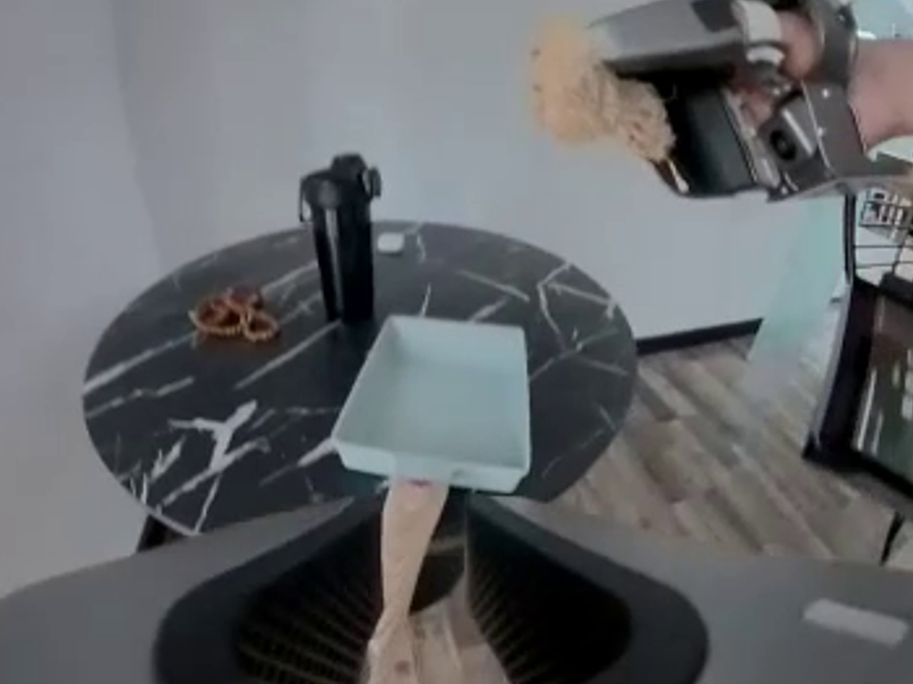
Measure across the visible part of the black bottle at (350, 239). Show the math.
True size ~ 8.0 cm
Endpoints: (312, 238), (375, 241)
Apparent size = sqrt((375 - 312)**2 + (241 - 238)**2) = 63 px
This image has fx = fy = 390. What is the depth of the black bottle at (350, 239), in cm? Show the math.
Depth = focal length * true size / apparent size = 390 * 8.0 / 63 = 49.5 cm
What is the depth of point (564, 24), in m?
0.154
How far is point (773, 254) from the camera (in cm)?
137.8
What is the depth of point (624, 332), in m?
0.498
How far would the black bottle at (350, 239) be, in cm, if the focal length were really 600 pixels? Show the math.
Depth = focal length * true size / apparent size = 600 * 8.0 / 63 = 76.2 cm
